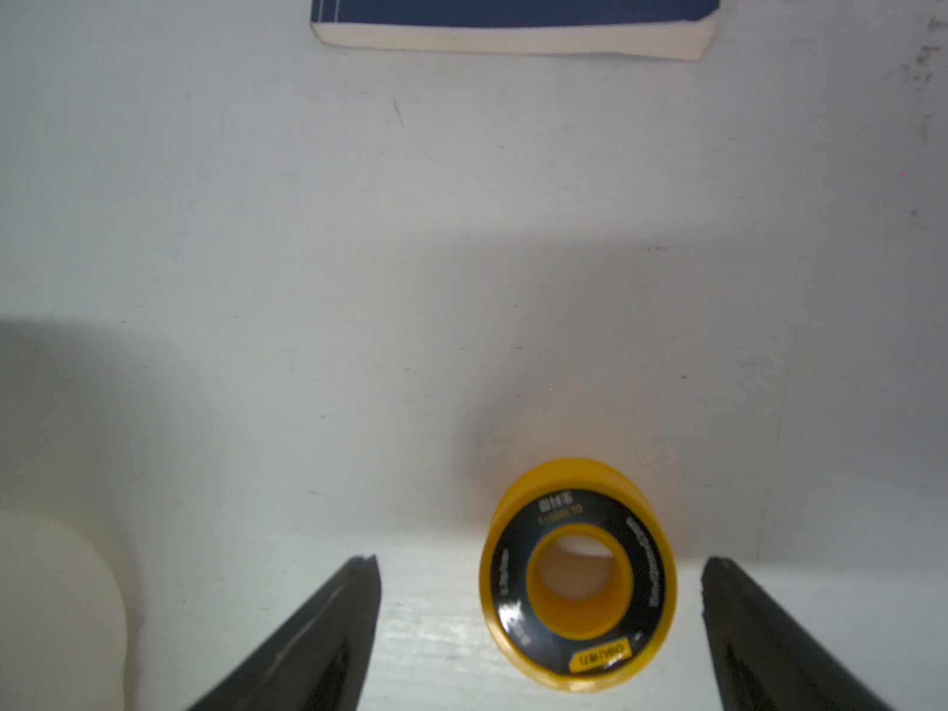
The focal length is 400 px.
What left-right and up-down translation of the end effector aligns it with the yellow-and-black tape spool seen at (581, 645), leaving depth alone?
1.3 cm to the right / 2.7 cm down.
gripper to the dark blue book seen at (656, 28): go left or go right?
Right.
Please tell me the depth of the yellow-and-black tape spool seen at (581, 645) as seen from the camera.
10.9 cm.
